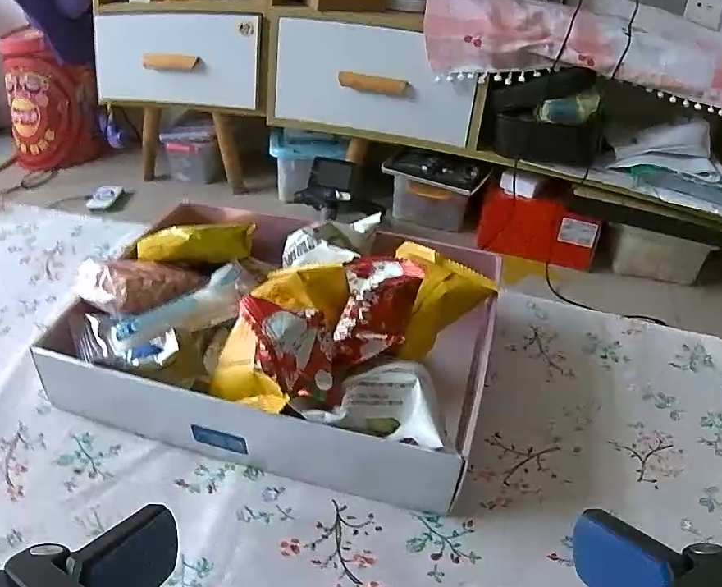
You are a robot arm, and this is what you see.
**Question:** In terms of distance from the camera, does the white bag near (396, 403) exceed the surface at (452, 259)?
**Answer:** No

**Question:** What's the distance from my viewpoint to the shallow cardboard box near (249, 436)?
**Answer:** About 29 cm

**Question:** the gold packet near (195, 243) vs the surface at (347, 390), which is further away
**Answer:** The gold packet near (195, 243)

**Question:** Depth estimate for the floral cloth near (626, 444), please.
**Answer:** About 35 cm

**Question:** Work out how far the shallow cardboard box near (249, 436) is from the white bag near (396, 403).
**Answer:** About 8 cm

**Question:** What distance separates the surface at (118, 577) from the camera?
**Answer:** About 9 cm

